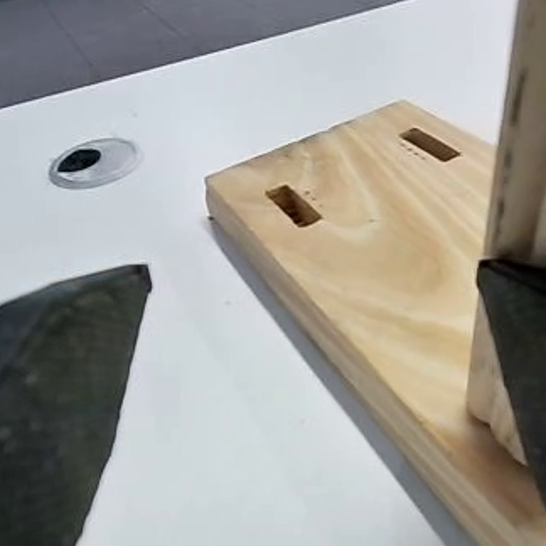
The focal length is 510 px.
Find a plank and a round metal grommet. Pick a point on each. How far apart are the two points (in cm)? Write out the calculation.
Plank: at (359, 226), depth: about 22.7 cm
Round metal grommet: at (101, 160), depth: about 33.8 cm
Difference in the image plane: about 16.2 cm
Depth difference = 33.8 - 22.7 = 11.1 cm
Distance = sqrt(difference in the image plane^2 + depth difference^2) = sqrt(16.2^2 + 11.1^2) = 19.6 cm
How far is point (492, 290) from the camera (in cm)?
8.3
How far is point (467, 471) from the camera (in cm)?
14.5
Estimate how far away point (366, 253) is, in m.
0.215
